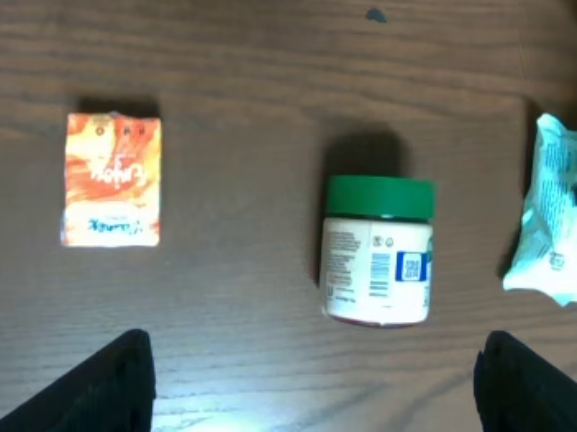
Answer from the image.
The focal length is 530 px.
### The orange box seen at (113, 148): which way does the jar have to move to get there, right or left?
left

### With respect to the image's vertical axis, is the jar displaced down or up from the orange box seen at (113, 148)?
down

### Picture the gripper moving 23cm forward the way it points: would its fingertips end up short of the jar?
No

